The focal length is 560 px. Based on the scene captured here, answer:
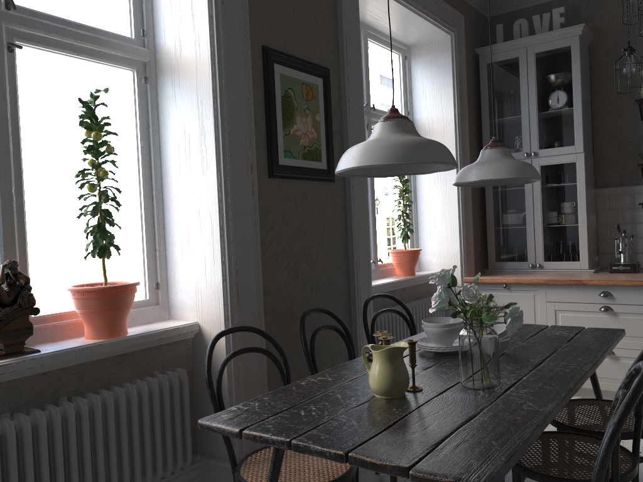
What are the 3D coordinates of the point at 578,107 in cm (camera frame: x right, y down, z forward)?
(179, -103, 428)

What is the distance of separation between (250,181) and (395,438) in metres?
1.40

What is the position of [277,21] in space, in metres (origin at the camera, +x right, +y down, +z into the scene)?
(-0.33, -1.06, 2.69)

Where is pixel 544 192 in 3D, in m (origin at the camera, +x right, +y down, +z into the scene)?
(1.60, -0.39, 4.46)

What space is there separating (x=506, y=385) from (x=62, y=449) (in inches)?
60.0

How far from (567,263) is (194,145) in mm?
3157

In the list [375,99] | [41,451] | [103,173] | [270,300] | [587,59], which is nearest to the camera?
[41,451]

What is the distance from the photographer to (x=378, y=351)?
5.93 ft

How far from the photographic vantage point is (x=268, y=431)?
1.56 metres

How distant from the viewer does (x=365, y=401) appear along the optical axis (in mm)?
1783

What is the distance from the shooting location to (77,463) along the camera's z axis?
193 cm

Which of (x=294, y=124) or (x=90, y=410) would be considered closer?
(x=90, y=410)

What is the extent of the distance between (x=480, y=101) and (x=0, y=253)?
3.96 metres

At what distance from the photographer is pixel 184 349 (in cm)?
245

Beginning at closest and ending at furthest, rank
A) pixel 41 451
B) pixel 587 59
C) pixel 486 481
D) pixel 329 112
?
pixel 486 481
pixel 41 451
pixel 329 112
pixel 587 59

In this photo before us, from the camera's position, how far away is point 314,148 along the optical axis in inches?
114

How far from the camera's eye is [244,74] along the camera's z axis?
246 centimetres

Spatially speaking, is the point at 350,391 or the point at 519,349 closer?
the point at 350,391

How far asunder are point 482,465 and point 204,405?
1.53 m

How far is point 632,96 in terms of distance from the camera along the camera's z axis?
14.5 feet

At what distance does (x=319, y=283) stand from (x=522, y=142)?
249cm

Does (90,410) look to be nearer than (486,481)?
No

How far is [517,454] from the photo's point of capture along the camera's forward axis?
1.35m
